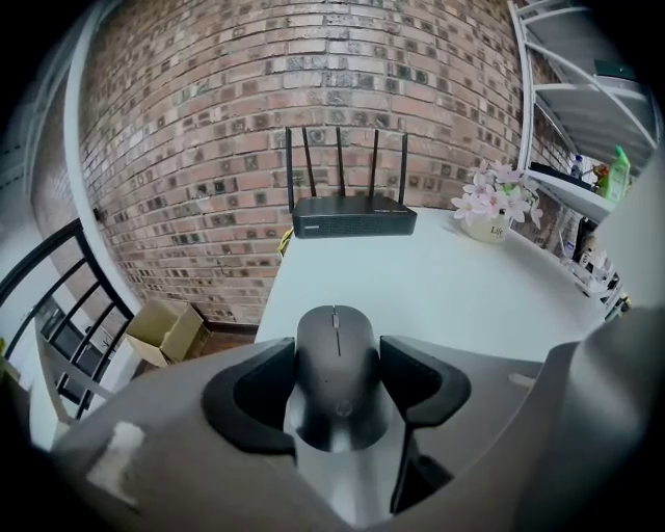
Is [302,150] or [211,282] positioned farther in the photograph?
[211,282]

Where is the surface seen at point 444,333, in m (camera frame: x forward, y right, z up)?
(0.126, 0.105, -0.069)

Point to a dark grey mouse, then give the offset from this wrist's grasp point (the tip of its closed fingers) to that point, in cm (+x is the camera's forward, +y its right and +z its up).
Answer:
(336, 404), offset (-3.0, -0.7, -3.9)

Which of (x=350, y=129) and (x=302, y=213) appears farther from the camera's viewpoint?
(x=350, y=129)

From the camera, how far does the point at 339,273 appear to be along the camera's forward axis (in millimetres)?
204

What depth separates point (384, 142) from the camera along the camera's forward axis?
403 millimetres

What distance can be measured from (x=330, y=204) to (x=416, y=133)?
39.2 cm

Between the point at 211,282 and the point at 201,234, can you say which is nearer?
the point at 201,234

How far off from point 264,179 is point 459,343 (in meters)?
0.583

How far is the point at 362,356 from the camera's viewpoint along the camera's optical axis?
10.3cm

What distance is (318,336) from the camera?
11.2 cm

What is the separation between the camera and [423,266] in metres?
0.217

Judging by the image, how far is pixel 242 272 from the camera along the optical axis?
63.6cm

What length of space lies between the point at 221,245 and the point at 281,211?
30.1cm

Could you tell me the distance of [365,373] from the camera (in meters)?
0.097

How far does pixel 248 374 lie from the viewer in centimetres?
6.0

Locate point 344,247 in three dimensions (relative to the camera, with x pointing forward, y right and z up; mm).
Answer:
(260, 15, 23)

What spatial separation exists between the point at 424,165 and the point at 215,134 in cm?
68.9
